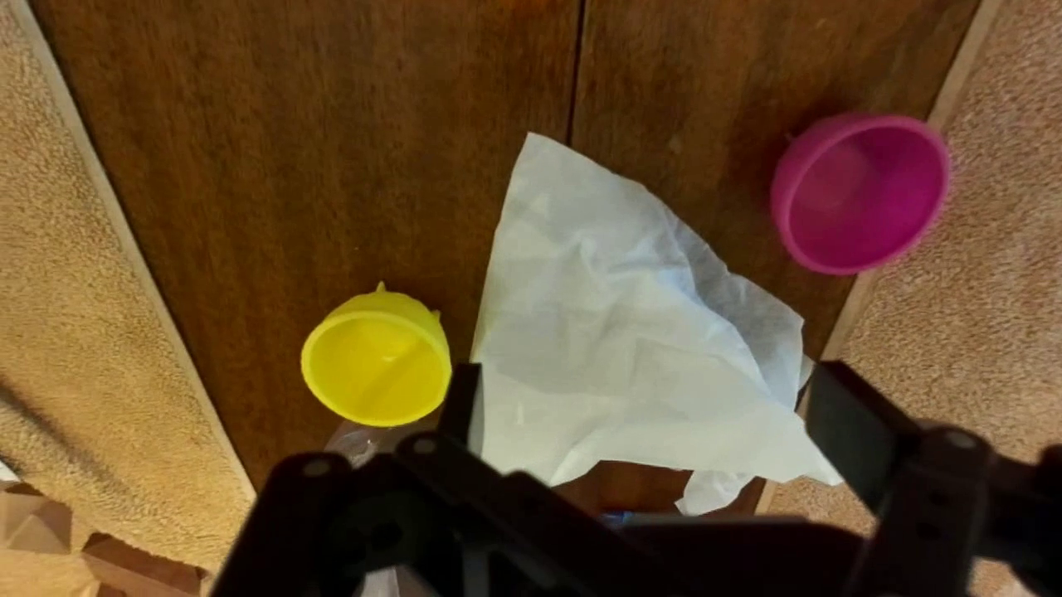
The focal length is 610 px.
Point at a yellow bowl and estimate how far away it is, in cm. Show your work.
Pixel: (377, 370)
Edges: (349, 418), (412, 298)
Apparent size = √((412 - 349)² + (418 - 298)²) = 136 px
Real size ≈ 5.9 cm
Depth = focal length × real size / apparent size = 610 × 5.9 / 136 = 26.5 cm
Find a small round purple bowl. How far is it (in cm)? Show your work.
Pixel: (860, 172)
Edges: (771, 190), (943, 198)
Apparent size = √((943 - 771)² + (198 - 190)²) = 172 px
Real size ≈ 6.2 cm
Depth = focal length × real size / apparent size = 610 × 6.2 / 172 = 22.0 cm
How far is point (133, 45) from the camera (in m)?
0.21
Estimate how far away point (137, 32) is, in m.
0.21
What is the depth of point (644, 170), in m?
0.24
